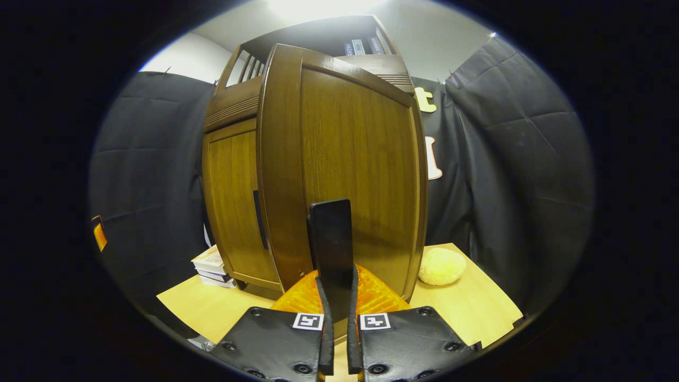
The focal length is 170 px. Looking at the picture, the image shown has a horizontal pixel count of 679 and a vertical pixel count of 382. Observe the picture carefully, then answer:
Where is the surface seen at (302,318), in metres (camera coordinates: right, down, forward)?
(-0.020, 0.071, 0.063)

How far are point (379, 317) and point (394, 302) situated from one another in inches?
0.91

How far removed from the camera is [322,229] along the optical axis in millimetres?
113

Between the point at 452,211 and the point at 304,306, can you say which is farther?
the point at 452,211

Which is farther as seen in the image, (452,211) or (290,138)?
(452,211)

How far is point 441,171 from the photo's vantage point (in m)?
0.739

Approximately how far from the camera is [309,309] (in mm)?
80

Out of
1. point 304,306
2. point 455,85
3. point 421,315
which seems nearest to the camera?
point 421,315

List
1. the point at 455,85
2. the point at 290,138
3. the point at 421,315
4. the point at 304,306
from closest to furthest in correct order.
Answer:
the point at 421,315
the point at 304,306
the point at 290,138
the point at 455,85

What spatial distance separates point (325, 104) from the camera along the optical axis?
133mm

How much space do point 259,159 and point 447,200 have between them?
86.6 cm

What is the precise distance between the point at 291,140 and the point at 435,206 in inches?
32.38

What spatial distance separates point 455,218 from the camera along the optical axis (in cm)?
69.3

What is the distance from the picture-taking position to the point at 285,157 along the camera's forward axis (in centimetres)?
11.4

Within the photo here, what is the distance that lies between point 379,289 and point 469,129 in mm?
904

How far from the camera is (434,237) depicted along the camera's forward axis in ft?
2.492

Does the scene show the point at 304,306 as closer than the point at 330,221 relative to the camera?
Yes

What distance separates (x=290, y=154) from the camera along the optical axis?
11.7 cm

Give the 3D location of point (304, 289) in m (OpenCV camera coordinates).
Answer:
(-0.025, 0.074, 0.099)

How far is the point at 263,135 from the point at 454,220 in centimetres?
87.9

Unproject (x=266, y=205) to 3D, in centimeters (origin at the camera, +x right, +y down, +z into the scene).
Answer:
(-4.9, 0.8, 10.5)

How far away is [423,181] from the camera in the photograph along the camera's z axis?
21.6 centimetres

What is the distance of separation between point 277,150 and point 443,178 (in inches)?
33.17
